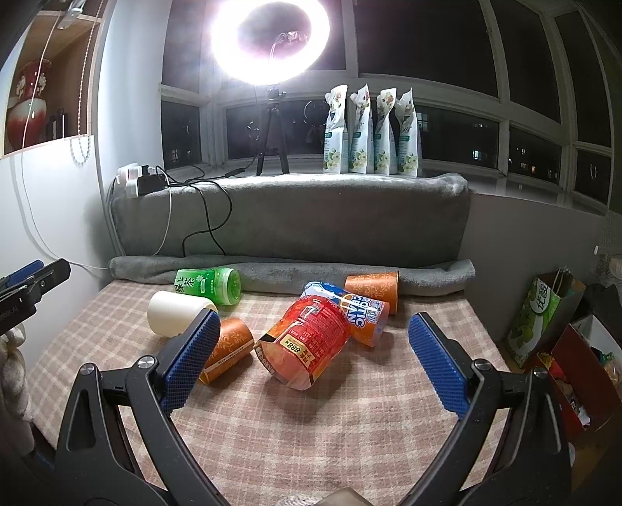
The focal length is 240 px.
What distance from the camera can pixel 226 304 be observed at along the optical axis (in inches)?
15.12

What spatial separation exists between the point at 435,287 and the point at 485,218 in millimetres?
182

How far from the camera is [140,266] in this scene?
447 millimetres

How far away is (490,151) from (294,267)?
4.236 feet

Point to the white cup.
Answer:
(174,313)

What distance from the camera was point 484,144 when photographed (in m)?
0.975

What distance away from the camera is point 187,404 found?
211mm

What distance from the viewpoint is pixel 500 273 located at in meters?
0.428

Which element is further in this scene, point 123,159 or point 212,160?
point 212,160

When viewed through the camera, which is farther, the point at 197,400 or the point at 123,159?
the point at 123,159

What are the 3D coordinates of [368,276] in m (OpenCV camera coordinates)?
(0.087, 0.048, 0.367)

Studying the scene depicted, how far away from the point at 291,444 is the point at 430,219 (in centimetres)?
40.8

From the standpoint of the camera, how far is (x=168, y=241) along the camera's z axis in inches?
18.73

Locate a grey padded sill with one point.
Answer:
(311, 218)

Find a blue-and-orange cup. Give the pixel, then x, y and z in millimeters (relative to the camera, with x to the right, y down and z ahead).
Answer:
(354, 311), at (53, 83, 294)

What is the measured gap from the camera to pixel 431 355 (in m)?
0.084

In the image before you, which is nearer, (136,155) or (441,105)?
(136,155)

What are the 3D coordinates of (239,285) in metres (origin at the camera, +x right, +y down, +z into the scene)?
(-0.132, 0.070, 0.417)

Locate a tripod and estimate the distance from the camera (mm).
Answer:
[274,123], 453 mm

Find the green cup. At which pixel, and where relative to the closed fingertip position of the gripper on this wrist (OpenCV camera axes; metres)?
(207, 286), offset (-0.176, 0.031, 0.241)

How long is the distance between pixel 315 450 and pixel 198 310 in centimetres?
22.6

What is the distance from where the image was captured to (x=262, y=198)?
0.418 metres

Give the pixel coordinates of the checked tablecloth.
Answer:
[311,428]
